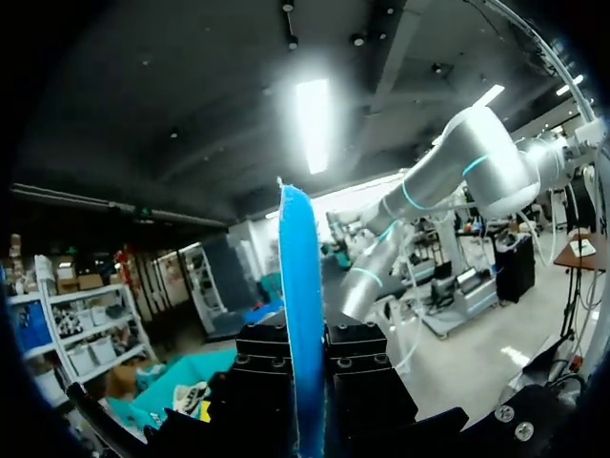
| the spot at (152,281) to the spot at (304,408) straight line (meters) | 4.00 |
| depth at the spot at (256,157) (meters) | 3.85 |
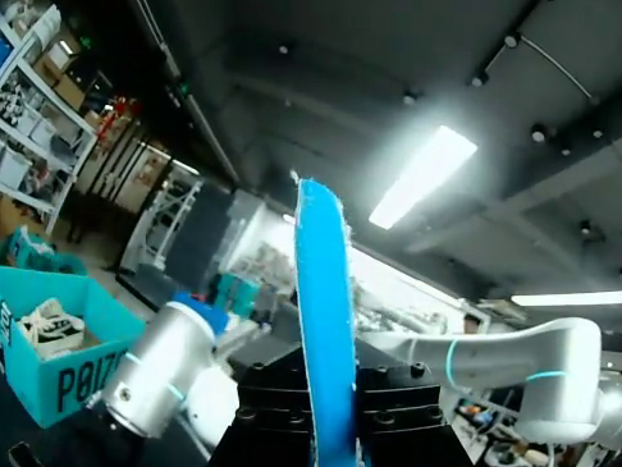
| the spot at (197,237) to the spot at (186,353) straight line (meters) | 1.58 |
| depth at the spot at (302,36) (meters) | 2.31 |
